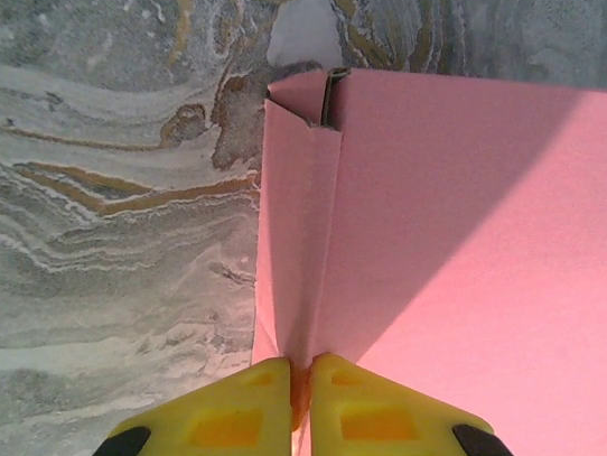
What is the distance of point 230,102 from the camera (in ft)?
0.278

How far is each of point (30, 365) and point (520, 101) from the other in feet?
0.346

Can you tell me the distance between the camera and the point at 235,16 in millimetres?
79

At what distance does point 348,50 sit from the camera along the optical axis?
101mm

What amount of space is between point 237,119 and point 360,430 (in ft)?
0.200

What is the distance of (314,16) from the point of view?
0.297 ft

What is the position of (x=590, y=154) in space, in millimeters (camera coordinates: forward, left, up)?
(102, -66, 17)

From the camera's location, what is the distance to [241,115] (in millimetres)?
88

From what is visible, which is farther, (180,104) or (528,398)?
(528,398)

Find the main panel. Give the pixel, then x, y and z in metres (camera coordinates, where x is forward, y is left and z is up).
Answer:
[465, 229], at (0.098, -0.036, 0.000)

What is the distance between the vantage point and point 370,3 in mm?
100

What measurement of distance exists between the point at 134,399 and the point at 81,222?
0.044m

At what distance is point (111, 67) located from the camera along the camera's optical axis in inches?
2.68

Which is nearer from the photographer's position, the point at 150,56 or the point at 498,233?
the point at 150,56

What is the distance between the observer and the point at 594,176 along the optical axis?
0.106 meters

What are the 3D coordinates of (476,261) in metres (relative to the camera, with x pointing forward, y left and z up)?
(0.105, -0.041, -0.008)

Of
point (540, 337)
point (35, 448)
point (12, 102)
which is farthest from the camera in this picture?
point (540, 337)
